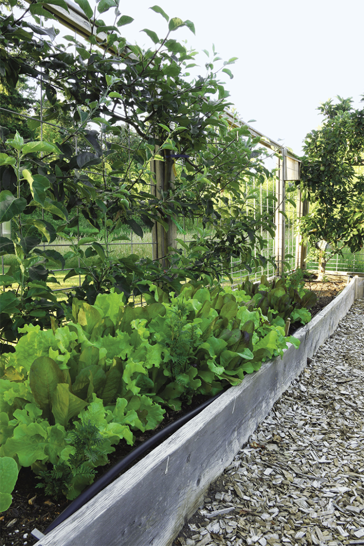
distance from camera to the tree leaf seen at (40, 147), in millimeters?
1150

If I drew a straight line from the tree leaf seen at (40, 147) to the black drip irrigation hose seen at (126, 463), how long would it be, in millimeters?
825

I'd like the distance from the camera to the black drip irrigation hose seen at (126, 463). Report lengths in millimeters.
1118

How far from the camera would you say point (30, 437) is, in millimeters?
1033

